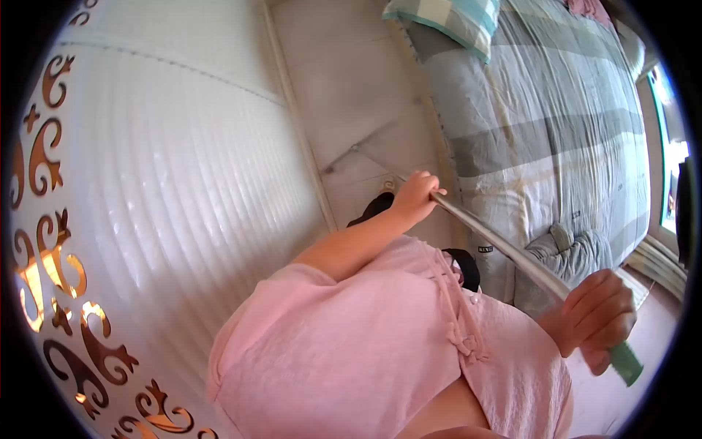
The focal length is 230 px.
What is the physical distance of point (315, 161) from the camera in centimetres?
124.0

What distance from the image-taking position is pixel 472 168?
0.71 m

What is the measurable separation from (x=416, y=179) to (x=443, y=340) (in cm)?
32.7

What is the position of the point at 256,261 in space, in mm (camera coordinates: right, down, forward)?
(-245, 124, 531)

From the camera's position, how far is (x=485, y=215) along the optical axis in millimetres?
746

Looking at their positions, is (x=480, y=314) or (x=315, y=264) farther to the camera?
(x=315, y=264)

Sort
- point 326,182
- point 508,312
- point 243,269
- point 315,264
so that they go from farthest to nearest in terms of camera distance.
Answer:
point 326,182 > point 243,269 > point 315,264 > point 508,312

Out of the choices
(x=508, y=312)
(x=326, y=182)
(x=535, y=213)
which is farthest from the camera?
(x=326, y=182)

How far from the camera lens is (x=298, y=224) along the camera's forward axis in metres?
0.85

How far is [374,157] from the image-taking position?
122.0 cm

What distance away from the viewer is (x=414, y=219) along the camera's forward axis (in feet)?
1.34

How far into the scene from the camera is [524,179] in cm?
66.8

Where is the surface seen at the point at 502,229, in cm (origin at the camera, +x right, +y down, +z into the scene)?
(59.9, 6.5, 74.6)

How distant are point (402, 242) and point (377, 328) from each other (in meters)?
0.26

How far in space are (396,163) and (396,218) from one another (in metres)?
0.86

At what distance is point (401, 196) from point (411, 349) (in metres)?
0.30

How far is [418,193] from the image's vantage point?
41.5 centimetres

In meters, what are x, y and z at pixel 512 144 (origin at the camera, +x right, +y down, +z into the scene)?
(0.591, -0.252, 0.645)

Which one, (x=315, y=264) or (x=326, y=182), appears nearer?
(x=315, y=264)

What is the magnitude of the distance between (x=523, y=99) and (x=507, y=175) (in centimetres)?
31.9

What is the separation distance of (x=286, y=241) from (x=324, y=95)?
2.870 feet

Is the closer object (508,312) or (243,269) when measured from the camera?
(508,312)

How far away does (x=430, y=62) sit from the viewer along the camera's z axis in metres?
0.67
